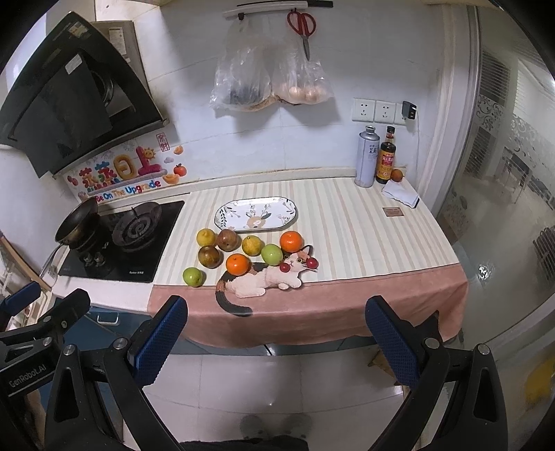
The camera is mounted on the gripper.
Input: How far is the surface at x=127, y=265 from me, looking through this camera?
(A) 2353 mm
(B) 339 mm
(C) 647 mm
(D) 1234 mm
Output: C
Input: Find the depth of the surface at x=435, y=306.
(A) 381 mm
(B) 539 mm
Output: B
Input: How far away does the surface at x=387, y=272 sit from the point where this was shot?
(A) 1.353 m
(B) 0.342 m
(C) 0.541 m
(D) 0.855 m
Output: C
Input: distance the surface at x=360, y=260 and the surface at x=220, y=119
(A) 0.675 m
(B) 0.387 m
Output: A
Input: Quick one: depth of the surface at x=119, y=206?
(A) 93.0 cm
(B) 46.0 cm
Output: A
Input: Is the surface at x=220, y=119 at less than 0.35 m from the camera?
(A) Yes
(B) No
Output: B
